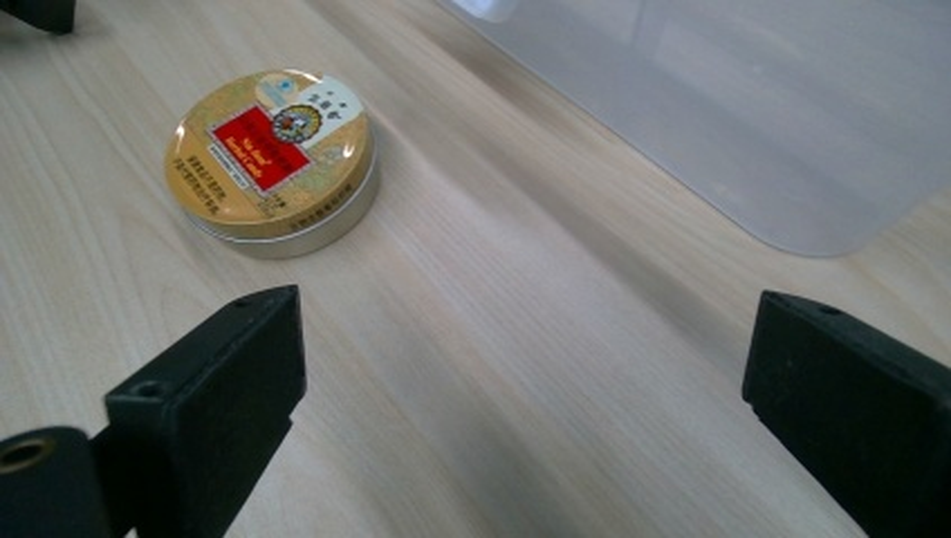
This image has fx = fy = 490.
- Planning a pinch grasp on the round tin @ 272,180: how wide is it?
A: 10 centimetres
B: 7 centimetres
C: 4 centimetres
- B
